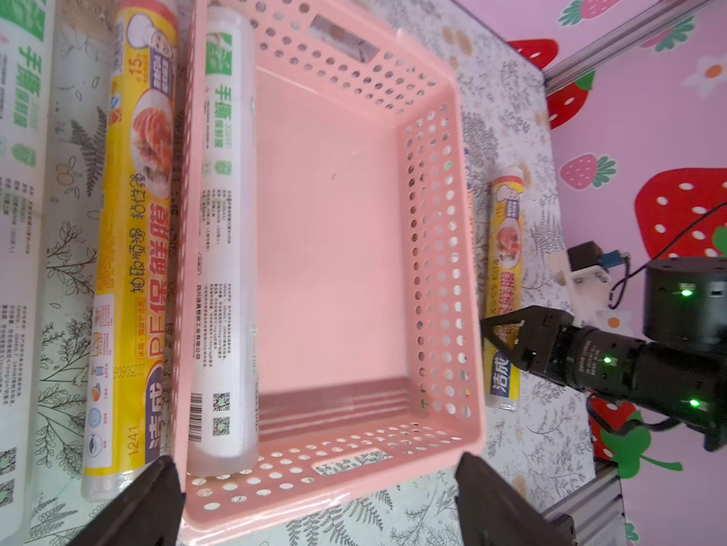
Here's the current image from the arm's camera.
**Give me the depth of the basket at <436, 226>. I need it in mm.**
The depth is 344 mm.

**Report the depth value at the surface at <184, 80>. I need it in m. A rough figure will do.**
Somewhere near 0.25 m.

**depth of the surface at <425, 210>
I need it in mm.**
That's 354 mm.

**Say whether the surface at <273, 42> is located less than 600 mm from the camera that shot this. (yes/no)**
yes

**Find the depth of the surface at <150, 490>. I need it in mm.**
The depth is 73 mm.

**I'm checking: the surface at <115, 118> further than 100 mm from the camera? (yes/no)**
yes

